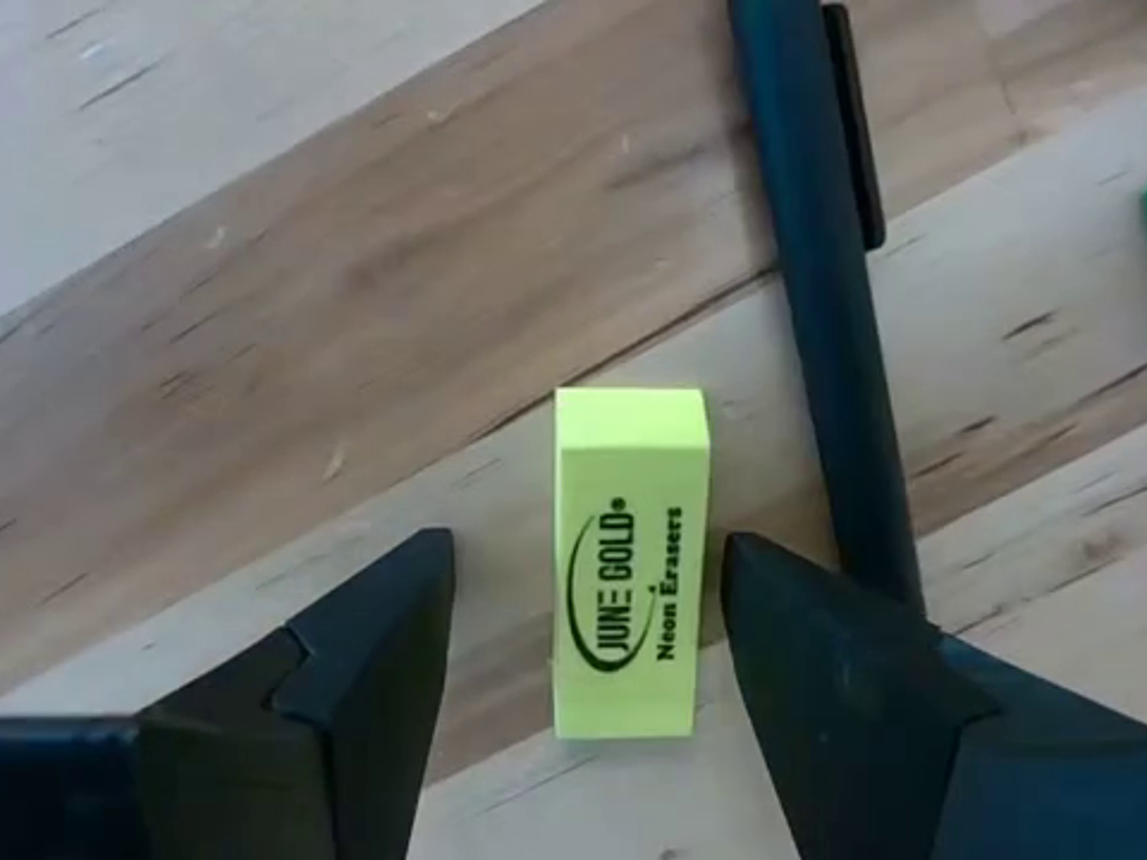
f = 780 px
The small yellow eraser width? Around 1.7 centimetres.
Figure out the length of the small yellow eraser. Around 4.4 centimetres.
